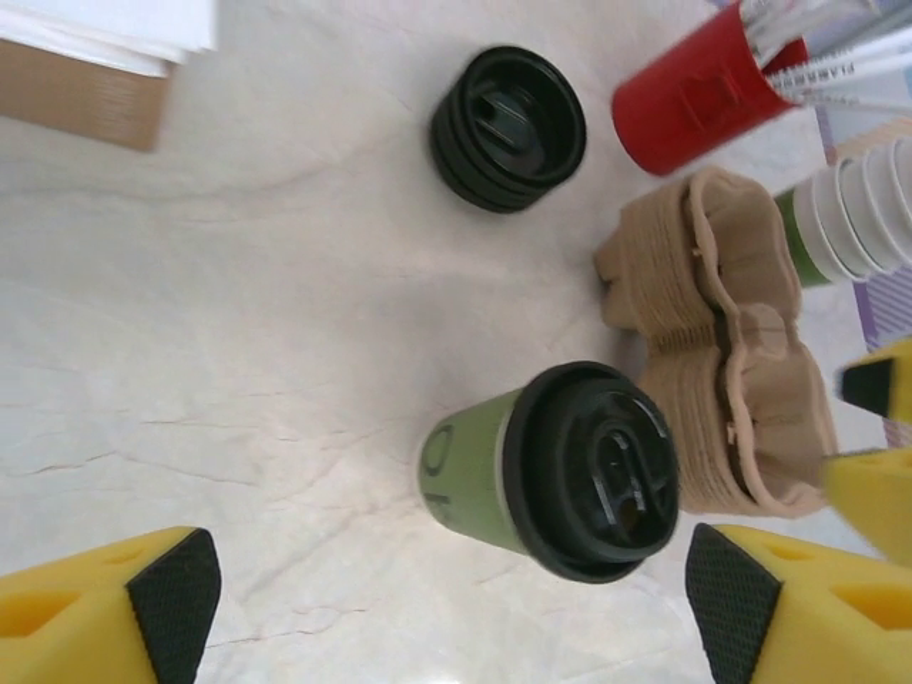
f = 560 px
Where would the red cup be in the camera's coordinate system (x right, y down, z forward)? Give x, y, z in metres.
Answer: (0.187, -0.183, 0.404)
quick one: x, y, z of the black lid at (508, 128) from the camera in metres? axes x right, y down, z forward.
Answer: (0.037, -0.131, 0.340)
